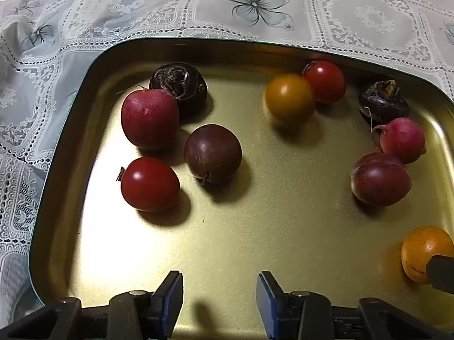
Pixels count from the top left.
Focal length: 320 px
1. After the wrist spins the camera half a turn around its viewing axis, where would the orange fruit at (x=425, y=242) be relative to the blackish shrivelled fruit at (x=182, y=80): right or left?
Left.
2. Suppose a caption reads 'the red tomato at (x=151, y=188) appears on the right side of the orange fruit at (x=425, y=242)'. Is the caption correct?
No.
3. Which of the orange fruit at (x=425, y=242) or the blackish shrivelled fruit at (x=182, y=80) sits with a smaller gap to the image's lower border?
The orange fruit.
